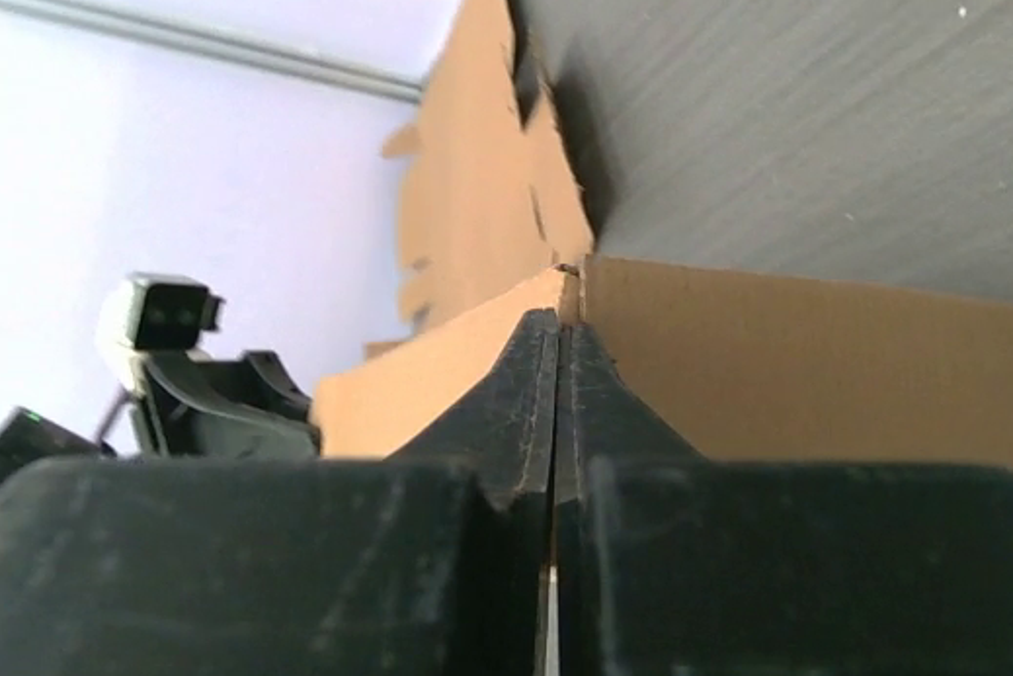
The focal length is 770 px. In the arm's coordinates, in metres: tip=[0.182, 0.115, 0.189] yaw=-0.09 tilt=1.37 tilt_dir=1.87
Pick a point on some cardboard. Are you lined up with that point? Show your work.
Cardboard: at (762, 366)
Going straight down, the gripper lands at: (729, 353)
Offset right in the picture ≈ 0.002 m
Offset up in the picture ≈ -0.003 m
Picture right, in the arm's axes = (cos(yaw), sin(yaw)) = (cos(-0.09), sin(-0.09)) = (0.996, -0.090)
Picture up, in the arm's axes = (-sin(yaw), cos(yaw)) = (0.090, 0.996)
Move = offset right * picture right + offset up * picture up = 0.002 * (0.996, -0.090) + (-0.003) * (0.090, 0.996) = (0.002, -0.003) m
Target = tip + move = (0.182, 0.115) + (0.002, -0.003) = (0.184, 0.112) m
Distance to move = sqrt(0.002^2 + (-0.003)^2) = 0.004 m
Lined up (within 0.02 m)? 0.004 < 0.02, so yes
